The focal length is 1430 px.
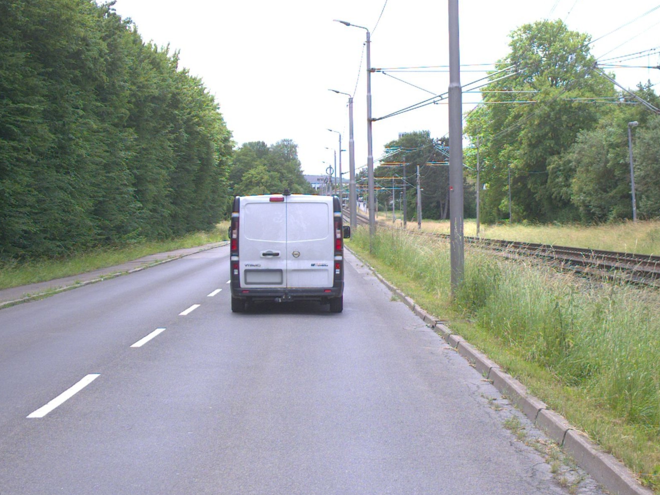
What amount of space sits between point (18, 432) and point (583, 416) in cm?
398

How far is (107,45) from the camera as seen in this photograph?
183 feet

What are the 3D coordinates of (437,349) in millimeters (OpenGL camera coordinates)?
(1246, -1168, -16487)

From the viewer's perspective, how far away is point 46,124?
4370cm

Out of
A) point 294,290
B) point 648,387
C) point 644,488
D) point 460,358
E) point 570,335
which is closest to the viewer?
point 644,488

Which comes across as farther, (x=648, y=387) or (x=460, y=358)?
(x=460, y=358)

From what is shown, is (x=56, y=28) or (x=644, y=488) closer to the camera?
(x=644, y=488)

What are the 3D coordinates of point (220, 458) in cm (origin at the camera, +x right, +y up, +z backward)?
(-69, -131, -894)

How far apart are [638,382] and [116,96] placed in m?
57.4

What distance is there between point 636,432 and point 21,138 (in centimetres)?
3522

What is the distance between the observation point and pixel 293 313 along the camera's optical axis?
881 inches

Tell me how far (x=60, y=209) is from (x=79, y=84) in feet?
15.4

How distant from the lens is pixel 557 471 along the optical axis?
8.74 m

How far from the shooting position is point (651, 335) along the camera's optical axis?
1241 centimetres

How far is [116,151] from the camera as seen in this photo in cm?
6227

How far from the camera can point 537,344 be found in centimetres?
1552

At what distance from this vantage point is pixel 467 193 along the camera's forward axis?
2287 cm

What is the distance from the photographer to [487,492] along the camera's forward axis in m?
7.94

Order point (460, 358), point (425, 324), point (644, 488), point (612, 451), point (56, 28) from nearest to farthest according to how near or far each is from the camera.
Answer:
point (644, 488) < point (612, 451) < point (460, 358) < point (425, 324) < point (56, 28)

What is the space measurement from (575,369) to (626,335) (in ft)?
1.91

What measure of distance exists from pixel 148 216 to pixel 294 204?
163ft

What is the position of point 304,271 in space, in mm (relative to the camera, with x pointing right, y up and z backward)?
(-391, -372, -22209)
